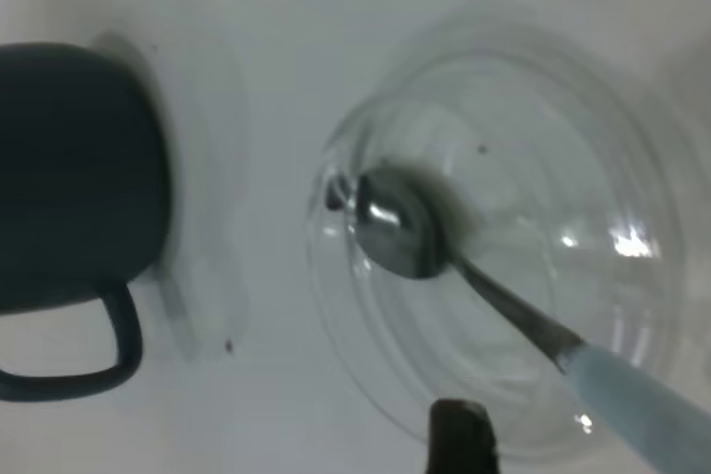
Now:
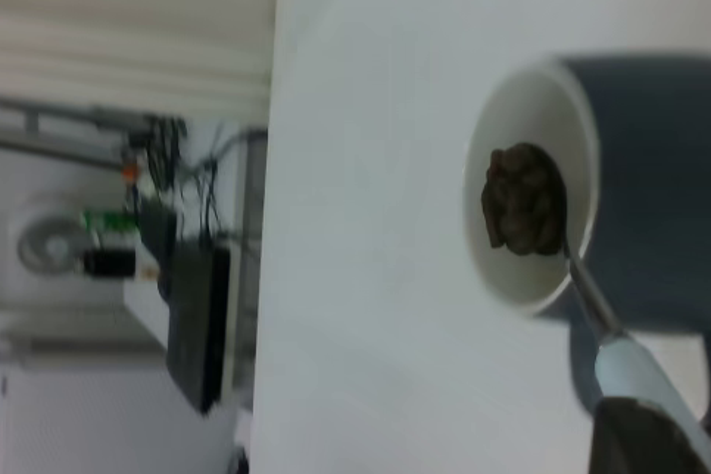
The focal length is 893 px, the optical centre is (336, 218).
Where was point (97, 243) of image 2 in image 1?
out of view
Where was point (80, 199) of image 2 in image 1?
out of view
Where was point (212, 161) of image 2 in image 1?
out of view
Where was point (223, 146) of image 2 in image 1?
out of view
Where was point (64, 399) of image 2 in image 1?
out of view
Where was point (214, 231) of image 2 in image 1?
out of view
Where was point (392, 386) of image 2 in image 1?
out of view
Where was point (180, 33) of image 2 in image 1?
out of view
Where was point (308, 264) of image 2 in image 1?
out of view
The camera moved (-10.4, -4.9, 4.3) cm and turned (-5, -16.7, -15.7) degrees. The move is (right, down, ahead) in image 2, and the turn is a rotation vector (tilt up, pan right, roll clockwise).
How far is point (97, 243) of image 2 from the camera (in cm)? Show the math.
Same point in image 1: out of view, so can't triangulate
Depth by eye ≈ 234.9 cm
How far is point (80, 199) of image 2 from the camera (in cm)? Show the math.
Same point in image 1: out of view, so can't triangulate
Depth by eye ≈ 252.5 cm
